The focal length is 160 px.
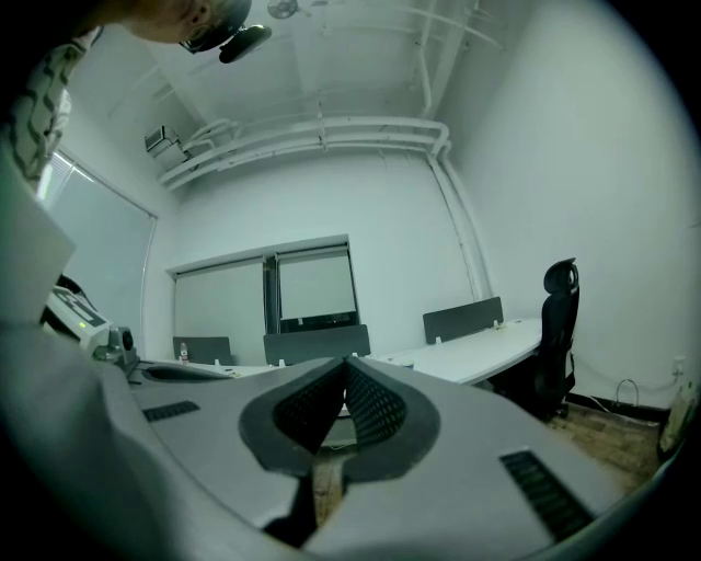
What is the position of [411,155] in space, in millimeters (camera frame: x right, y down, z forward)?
(802, -1524, 1683)

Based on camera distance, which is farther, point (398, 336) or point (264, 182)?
point (264, 182)

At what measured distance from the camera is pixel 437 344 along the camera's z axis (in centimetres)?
111.0

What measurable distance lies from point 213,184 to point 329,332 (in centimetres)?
235.0

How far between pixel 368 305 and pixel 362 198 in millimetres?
1018

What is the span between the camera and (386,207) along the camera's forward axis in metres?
1.50

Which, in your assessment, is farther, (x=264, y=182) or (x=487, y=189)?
(x=264, y=182)

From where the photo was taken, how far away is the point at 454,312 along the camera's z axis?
3.767ft

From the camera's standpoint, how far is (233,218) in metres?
1.51

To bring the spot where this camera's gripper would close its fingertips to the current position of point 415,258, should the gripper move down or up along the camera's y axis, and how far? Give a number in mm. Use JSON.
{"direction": "up", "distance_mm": 238}

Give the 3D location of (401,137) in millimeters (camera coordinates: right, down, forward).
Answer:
(595, -1519, 1413)

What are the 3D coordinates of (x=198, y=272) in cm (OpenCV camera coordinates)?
(-168.6, -7.8, 153.6)

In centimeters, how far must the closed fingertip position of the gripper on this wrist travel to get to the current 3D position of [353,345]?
112.9

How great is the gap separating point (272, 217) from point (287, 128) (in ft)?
3.00

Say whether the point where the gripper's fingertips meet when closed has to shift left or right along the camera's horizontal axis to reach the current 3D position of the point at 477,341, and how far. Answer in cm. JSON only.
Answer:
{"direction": "right", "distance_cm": 90.7}

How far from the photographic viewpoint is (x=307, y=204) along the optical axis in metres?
1.52

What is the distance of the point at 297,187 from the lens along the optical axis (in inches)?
61.97

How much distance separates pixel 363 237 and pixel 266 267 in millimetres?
983

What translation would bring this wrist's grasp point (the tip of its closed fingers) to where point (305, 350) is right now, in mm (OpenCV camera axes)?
(-296, 473, 1050)

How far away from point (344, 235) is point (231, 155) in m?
1.66

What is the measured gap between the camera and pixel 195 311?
4.752ft

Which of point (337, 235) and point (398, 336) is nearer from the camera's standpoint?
point (398, 336)

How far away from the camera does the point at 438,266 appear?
136.8 centimetres

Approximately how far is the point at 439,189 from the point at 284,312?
2.08 meters

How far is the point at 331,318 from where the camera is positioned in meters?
1.46
